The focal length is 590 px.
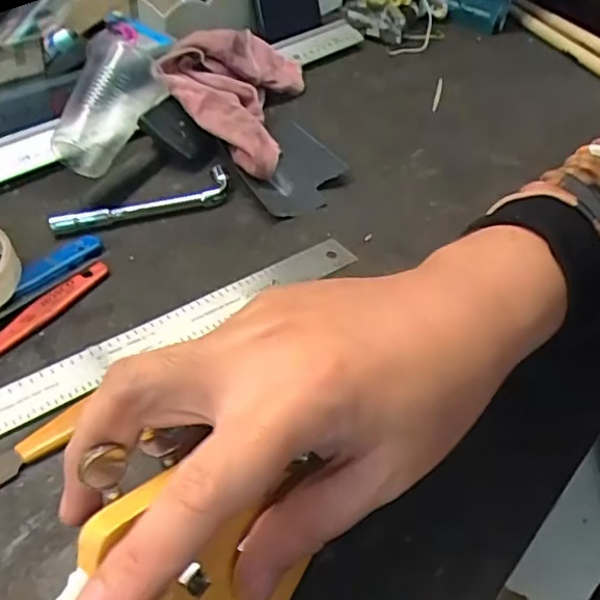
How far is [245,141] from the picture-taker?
0.44 meters

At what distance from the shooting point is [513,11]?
28.89 inches

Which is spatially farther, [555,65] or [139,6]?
[555,65]

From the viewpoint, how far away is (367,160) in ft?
1.58

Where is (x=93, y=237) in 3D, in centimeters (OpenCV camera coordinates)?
(-13.8, -4.2, 39.2)

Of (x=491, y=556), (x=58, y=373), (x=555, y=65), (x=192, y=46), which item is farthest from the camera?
(x=555, y=65)

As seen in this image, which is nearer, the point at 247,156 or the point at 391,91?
the point at 247,156

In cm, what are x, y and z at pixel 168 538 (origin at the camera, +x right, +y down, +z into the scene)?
(-3.7, 6.8, 16.7)

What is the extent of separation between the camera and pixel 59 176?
1.489 feet

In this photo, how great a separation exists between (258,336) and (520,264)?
0.12 m

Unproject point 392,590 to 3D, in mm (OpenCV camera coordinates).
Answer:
(40, 123, 250)

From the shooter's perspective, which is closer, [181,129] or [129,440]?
[129,440]

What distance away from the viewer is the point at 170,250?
0.40 meters

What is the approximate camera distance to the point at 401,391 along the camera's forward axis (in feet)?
0.65

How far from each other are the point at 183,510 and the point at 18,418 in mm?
168

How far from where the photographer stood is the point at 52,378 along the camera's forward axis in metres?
0.32

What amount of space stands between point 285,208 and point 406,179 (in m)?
0.11

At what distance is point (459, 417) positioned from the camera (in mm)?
217

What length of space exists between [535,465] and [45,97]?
1.460 feet

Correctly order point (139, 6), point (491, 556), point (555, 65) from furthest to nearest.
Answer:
point (555, 65)
point (139, 6)
point (491, 556)

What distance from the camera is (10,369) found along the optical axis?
1.057ft

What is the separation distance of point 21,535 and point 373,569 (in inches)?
6.10

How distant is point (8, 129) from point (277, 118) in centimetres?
21.6
